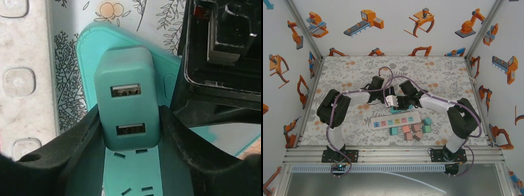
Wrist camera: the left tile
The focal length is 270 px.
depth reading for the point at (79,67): 15.0 centimetres
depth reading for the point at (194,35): 9.4 centimetres
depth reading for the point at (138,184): 18.2 centimetres
